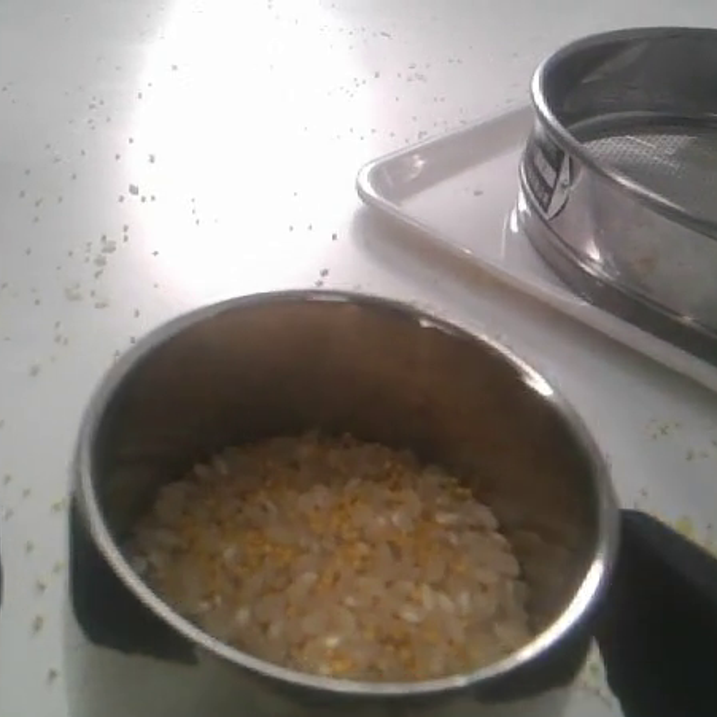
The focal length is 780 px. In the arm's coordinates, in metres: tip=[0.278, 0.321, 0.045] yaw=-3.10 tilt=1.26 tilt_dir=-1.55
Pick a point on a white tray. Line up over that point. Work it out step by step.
White tray: pixel (450, 186)
Going straight down, the gripper lands at: (299, 571)
Error right in the image ≈ 0.071 m
Error up in the image ≈ 0.243 m
Image right, in the arm's axes = (cos(yaw), sin(yaw)) = (cos(-3.10), sin(-3.10)) = (-0.999, -0.042)
Image up, in the arm's axes = (-sin(yaw), cos(yaw)) = (0.042, -0.999)
Move = error right * image right + error up * image up = 0.071 * (-0.999, -0.042) + 0.243 * (0.042, -0.999) = (-0.061, -0.246) m
New position = tip + move = (0.278, 0.321) + (-0.061, -0.246) = (0.217, 0.075) m
Distance to move = sqrt((-0.061)^2 + (-0.246)^2) = 0.253 m
Already lined up (within 0.02 m)? 0.253 >= 0.02, so no
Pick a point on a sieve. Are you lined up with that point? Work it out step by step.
Sieve: pixel (668, 166)
Going straight down, the gripper lands at: (299, 571)
Error right in the image ≈ 0.183 m
Error up in the image ≈ 0.280 m
Image right, in the arm's axes = (cos(yaw), sin(yaw)) = (cos(-3.10), sin(-3.10)) = (-0.999, -0.042)
Image up, in the arm's axes = (-sin(yaw), cos(yaw)) = (0.042, -0.999)
Move = error right * image right + error up * image up = 0.183 * (-0.999, -0.042) + 0.280 * (0.042, -0.999) = (-0.171, -0.287) m
New position = tip + move = (0.278, 0.321) + (-0.171, -0.287) = (0.107, 0.034) m
Distance to move = sqrt((-0.171)^2 + (-0.287)^2) = 0.334 m
Lined up (within 0.02 m)? 0.334 >= 0.02, so no
